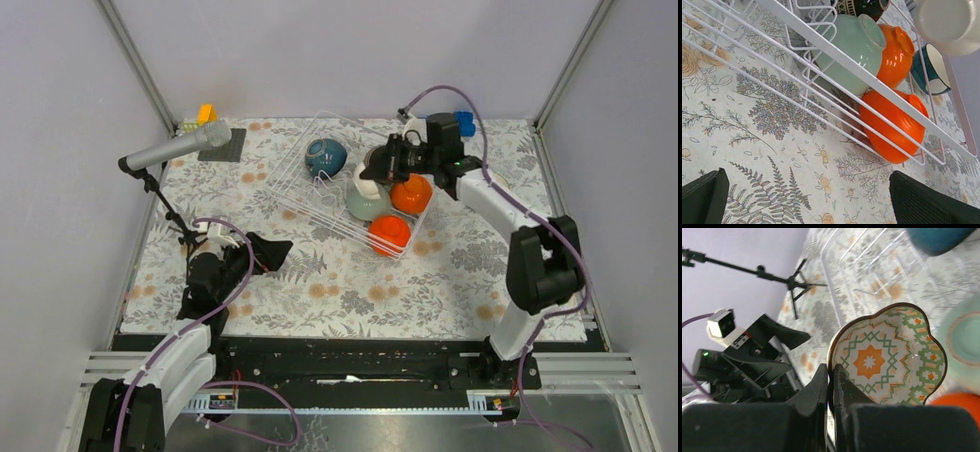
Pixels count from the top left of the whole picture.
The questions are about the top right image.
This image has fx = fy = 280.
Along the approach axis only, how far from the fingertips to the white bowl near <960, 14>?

0.17 metres

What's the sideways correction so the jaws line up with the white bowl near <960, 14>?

0.14 metres right

